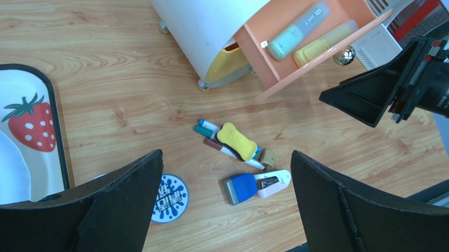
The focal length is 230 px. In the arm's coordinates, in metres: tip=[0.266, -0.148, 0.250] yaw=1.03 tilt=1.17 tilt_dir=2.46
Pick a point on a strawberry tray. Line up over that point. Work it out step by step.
Strawberry tray: at (59, 141)
Going straight down, the gripper lands at: (178, 176)
Gap right in the picture: about -0.169 m
Gap up in the picture: about 0.040 m
Picture right, in the arm's axes = (cos(yaw), sin(yaw)) = (cos(1.03), sin(1.03)) = (0.515, 0.857)
Picture up, in the arm's axes = (-sin(yaw), cos(yaw)) = (-0.857, 0.515)
Move = gap right * picture right + gap up * picture up = -0.169 * (0.515, 0.857) + 0.040 * (-0.857, 0.515) = (-0.121, -0.124) m
New position = tip + move = (0.266, -0.148) + (-0.121, -0.124) = (0.145, -0.272) m
Distance to move = sqrt((-0.121)^2 + (-0.124)^2) = 0.173 m
Lined up before moving (within 0.02 m)? 0.173 >= 0.02, so no
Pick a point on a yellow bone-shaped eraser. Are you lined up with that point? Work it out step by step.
Yellow bone-shaped eraser: at (237, 140)
Going straight down, the gripper lands at: (178, 176)
Gap right in the picture: about 0.090 m
Gap up in the picture: about 0.060 m
Picture right, in the arm's axes = (cos(yaw), sin(yaw)) = (cos(1.03), sin(1.03)) = (0.515, 0.857)
Picture up, in the arm's axes = (-sin(yaw), cos(yaw)) = (-0.857, 0.515)
Move = gap right * picture right + gap up * picture up = 0.090 * (0.515, 0.857) + 0.060 * (-0.857, 0.515) = (-0.005, 0.108) m
New position = tip + move = (0.266, -0.148) + (-0.005, 0.108) = (0.261, -0.040) m
Distance to move = sqrt((-0.005)^2 + 0.108^2) = 0.108 m
Lined up (within 0.02 m)? 0.108 >= 0.02, so no
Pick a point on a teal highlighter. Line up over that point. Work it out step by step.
Teal highlighter: at (297, 30)
Going straight down, the gripper lands at: (178, 176)
Gap right in the picture: about 0.095 m
Gap up in the picture: about 0.153 m
Picture right, in the arm's axes = (cos(yaw), sin(yaw)) = (cos(1.03), sin(1.03)) = (0.515, 0.857)
Picture up, in the arm's axes = (-sin(yaw), cos(yaw)) = (-0.857, 0.515)
Move = gap right * picture right + gap up * picture up = 0.095 * (0.515, 0.857) + 0.153 * (-0.857, 0.515) = (-0.082, 0.160) m
New position = tip + move = (0.266, -0.148) + (-0.082, 0.160) = (0.184, 0.012) m
Distance to move = sqrt((-0.082)^2 + 0.160^2) = 0.180 m
Lined up before moving (within 0.02 m)? 0.180 >= 0.02, so no
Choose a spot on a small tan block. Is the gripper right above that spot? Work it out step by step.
Small tan block: at (269, 156)
Going straight down, the gripper lands at: (178, 176)
Gap right in the picture: about 0.156 m
Gap up in the picture: about 0.040 m
Picture right, in the arm's axes = (cos(yaw), sin(yaw)) = (cos(1.03), sin(1.03)) = (0.515, 0.857)
Picture up, in the arm's axes = (-sin(yaw), cos(yaw)) = (-0.857, 0.515)
Move = gap right * picture right + gap up * picture up = 0.156 * (0.515, 0.857) + 0.040 * (-0.857, 0.515) = (0.046, 0.154) m
New position = tip + move = (0.266, -0.148) + (0.046, 0.154) = (0.312, 0.006) m
Distance to move = sqrt(0.046^2 + 0.154^2) = 0.161 m
Lined up (within 0.02 m)? 0.161 >= 0.02, so no
